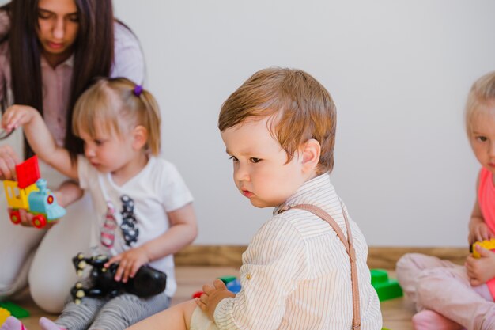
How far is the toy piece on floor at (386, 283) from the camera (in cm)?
170.4
